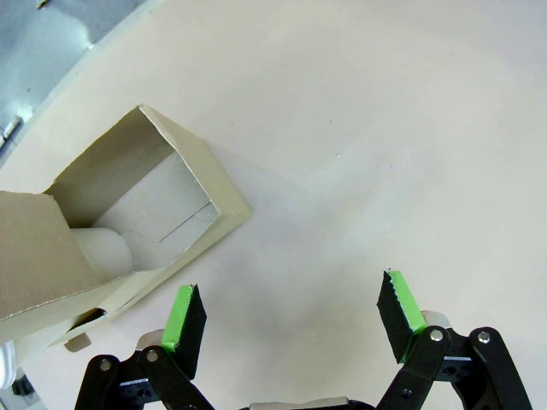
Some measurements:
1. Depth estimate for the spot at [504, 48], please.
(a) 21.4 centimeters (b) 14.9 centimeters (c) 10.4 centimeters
a
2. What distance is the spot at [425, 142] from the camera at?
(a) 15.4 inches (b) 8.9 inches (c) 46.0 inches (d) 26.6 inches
b
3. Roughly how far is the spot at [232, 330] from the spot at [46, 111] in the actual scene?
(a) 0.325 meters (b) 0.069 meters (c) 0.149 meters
a
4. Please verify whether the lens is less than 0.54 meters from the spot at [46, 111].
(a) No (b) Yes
b
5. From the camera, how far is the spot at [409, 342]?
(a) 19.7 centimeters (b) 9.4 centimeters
b
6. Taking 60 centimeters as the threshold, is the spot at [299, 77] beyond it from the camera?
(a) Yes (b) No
b
